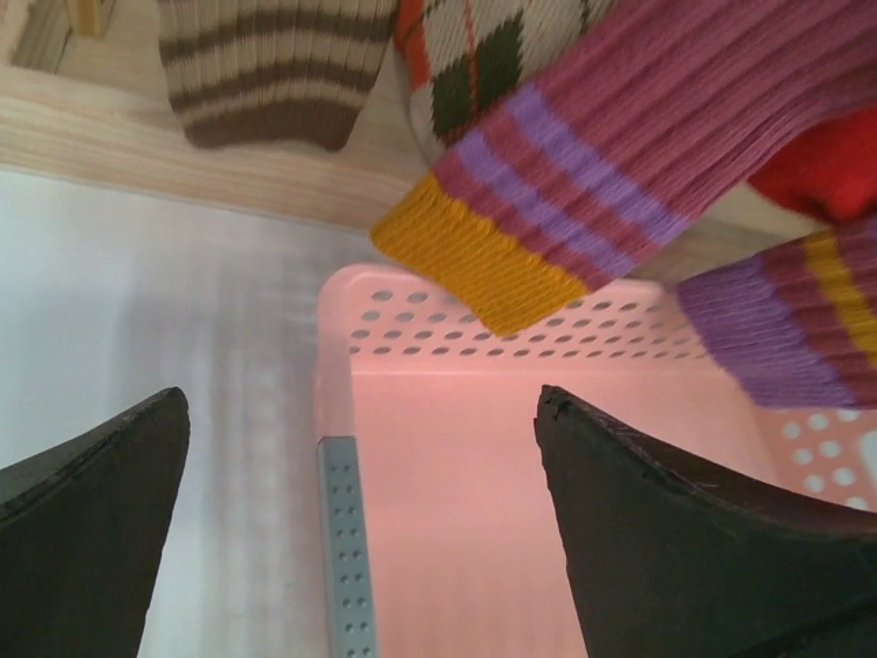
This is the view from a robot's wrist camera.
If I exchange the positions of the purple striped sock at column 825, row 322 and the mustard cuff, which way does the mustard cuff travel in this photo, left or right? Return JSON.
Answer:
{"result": "right"}
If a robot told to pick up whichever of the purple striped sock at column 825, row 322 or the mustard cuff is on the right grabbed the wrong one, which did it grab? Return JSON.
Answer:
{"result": "the mustard cuff"}
